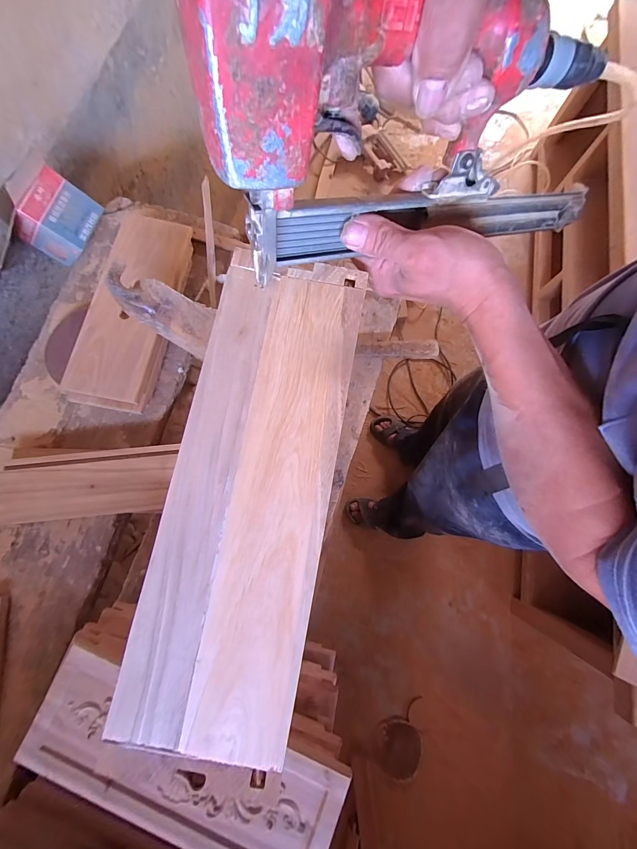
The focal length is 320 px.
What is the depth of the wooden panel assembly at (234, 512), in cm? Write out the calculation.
Edge pixels: (289, 271), (192, 759)
Physical size ≈ 34.9 cm
Size in the image = √((289 - 192)² + (759 - 271)²) = 498 px
Distance from the camera = focal length · physical size / size in the image = 320 · 34.9 / 498 = 22.4 cm
